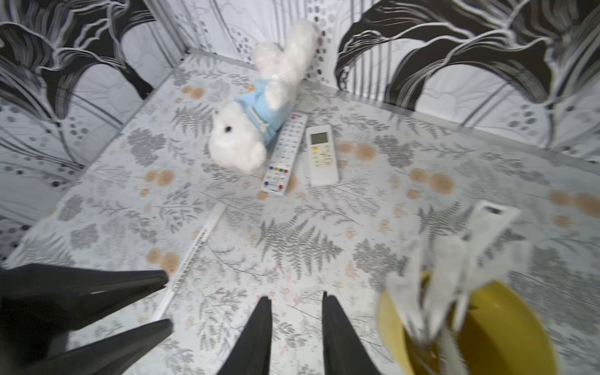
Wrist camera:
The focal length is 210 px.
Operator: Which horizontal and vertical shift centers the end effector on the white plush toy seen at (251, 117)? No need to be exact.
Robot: left 9 centimeters, then up 2 centimeters
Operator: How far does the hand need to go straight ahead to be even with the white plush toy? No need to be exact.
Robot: 34 centimeters
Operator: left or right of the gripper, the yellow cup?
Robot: right
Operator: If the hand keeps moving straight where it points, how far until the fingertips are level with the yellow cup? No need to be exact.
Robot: 6 centimeters
